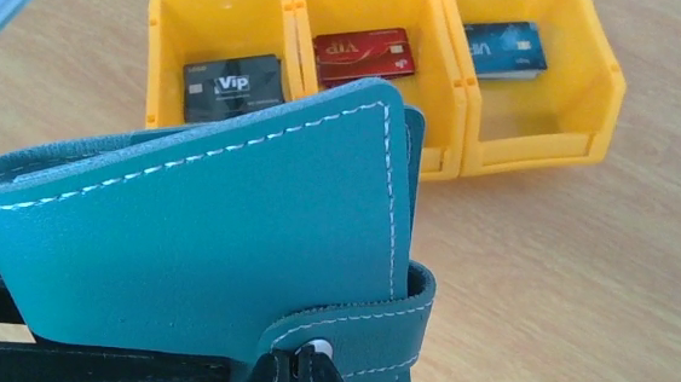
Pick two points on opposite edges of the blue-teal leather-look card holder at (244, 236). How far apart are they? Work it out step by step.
True size ≈ 6.5 cm
Edge pixels: (35, 333), (408, 256)
Apparent size = √((408 - 35)² + (333 - 256)²) = 381 px
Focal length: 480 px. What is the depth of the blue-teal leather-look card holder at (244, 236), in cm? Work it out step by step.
Distance from the camera = focal length · true size / apparent size = 480 · 6.5 / 381 = 8.2 cm
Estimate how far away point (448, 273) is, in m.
0.386
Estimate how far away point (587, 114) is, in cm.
38.4
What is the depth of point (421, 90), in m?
0.425
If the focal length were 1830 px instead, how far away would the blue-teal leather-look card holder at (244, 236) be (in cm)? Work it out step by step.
Distance from the camera = focal length · true size / apparent size = 1830 · 6.5 / 381 = 31.2 cm
